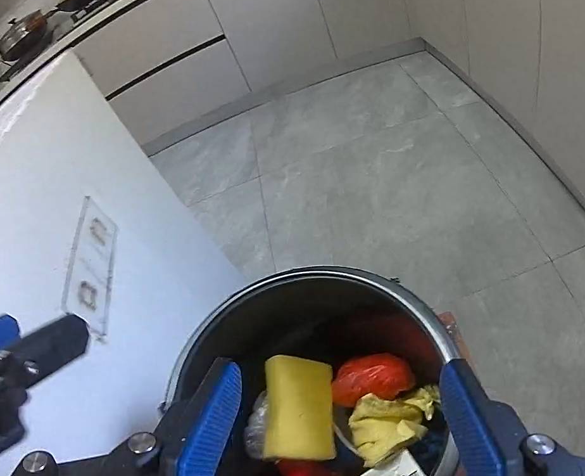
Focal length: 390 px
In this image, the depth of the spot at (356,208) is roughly 4.1 feet.
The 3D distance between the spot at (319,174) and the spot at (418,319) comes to 3.9 feet.
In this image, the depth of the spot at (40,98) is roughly 1.4 feet.
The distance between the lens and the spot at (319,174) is 4.6 feet.
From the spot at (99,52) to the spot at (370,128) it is 4.1 feet.
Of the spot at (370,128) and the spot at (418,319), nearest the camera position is the spot at (418,319).
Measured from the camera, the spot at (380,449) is 1.0 feet away.
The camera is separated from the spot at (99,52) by 4.8 feet.
